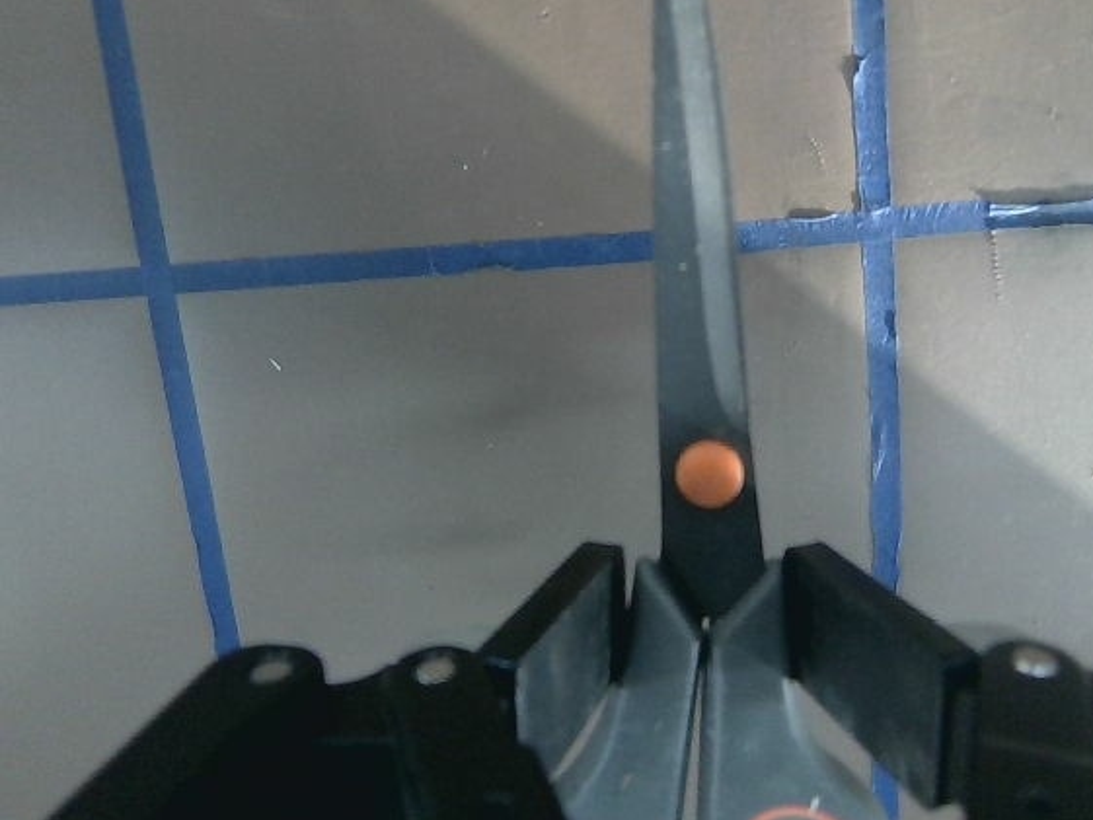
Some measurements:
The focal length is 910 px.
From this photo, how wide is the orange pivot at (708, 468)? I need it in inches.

0.4 inches

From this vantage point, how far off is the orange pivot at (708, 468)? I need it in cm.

14.3 centimeters

